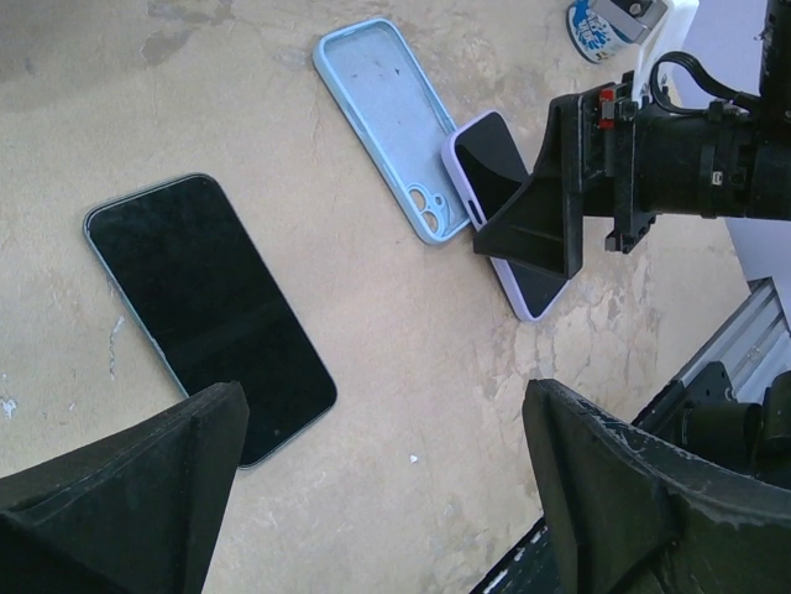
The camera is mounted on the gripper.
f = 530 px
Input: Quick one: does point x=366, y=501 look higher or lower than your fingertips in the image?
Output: Lower.
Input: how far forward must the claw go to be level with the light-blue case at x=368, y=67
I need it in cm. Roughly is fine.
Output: 28
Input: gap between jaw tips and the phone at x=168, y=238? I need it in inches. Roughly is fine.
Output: 7
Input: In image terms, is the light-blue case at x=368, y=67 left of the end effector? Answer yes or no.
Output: Yes.
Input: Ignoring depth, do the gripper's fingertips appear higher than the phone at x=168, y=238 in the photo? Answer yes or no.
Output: No.
